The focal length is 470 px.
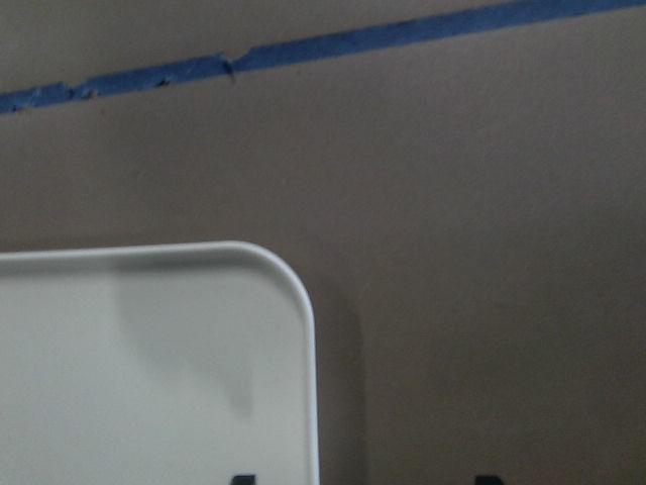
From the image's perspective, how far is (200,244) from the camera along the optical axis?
0.655 feet

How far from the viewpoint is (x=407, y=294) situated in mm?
189

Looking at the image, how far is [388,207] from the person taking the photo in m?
0.191

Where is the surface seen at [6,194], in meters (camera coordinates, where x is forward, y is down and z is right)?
(0.226, -0.023, -0.155)

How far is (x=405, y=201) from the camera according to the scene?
190 millimetres

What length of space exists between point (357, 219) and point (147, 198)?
0.096 m

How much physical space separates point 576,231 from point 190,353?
6.49 inches

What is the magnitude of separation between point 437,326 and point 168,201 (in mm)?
129

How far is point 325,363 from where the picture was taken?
0.637ft

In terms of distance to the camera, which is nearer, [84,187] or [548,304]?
[548,304]

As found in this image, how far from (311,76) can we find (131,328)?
0.136 meters

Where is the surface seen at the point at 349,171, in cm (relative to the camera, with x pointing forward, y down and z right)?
(19.5, -2.9, 1.1)

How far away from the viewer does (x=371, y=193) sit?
0.632 ft

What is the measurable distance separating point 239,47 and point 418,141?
89mm

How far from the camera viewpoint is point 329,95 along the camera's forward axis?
7.75 inches

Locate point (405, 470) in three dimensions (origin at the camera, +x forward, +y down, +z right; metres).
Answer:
(0.188, 0.092, 0.033)

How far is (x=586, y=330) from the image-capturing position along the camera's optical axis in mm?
176

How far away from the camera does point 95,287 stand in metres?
0.213

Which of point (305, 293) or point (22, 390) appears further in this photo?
point (22, 390)

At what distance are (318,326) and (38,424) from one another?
0.454 ft

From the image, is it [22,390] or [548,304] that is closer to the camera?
[548,304]
